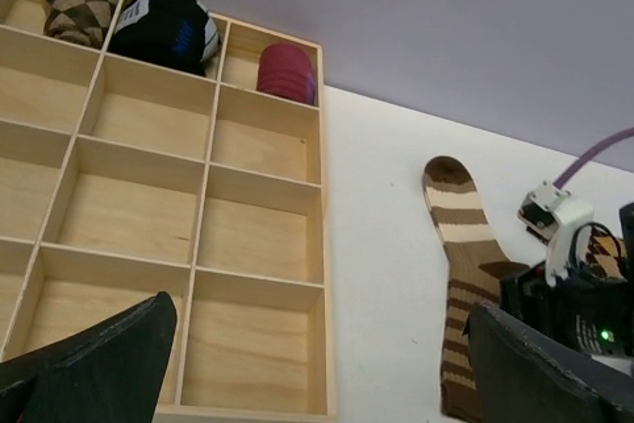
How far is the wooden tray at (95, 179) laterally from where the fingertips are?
left: 21.6 centimetres
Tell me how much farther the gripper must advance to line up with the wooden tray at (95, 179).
about 25.5 centimetres
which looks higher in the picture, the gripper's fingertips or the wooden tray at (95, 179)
the wooden tray at (95, 179)
